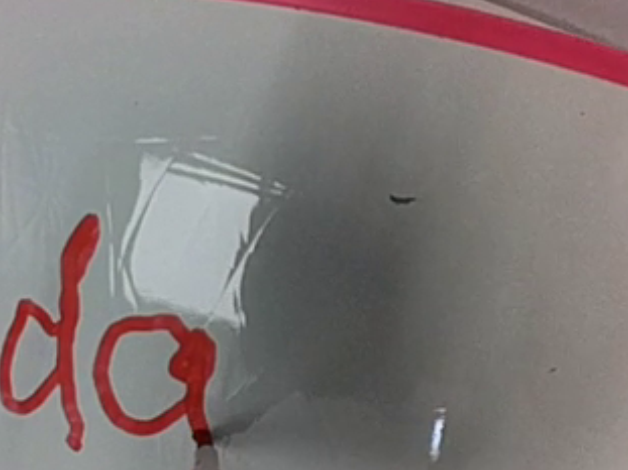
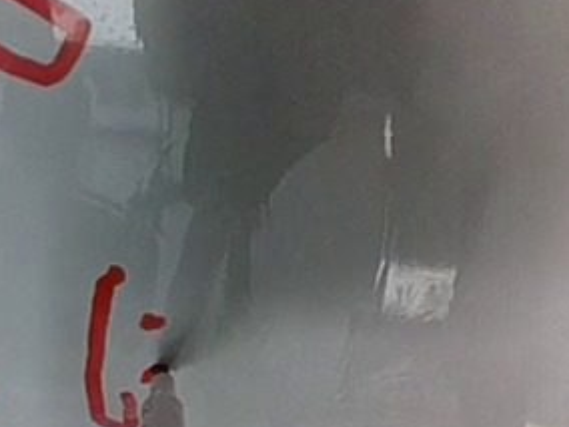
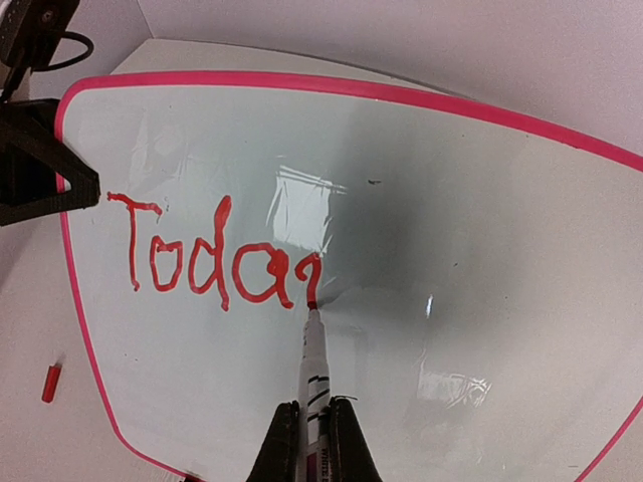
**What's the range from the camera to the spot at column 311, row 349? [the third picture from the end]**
13.2cm.

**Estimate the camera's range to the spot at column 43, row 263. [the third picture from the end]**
13.3cm.

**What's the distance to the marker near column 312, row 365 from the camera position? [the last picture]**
10.9cm.

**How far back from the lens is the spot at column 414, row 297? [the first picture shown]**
12.8cm.

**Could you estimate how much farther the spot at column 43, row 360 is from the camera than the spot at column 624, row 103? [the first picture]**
2.2cm.

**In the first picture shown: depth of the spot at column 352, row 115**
12.1cm.

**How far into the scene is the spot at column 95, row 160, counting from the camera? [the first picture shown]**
12.6cm.

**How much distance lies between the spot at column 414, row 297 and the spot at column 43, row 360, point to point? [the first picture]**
7.8cm.

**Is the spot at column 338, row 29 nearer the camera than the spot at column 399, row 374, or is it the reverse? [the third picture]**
The spot at column 399, row 374.

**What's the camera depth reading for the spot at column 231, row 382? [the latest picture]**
17.1cm.

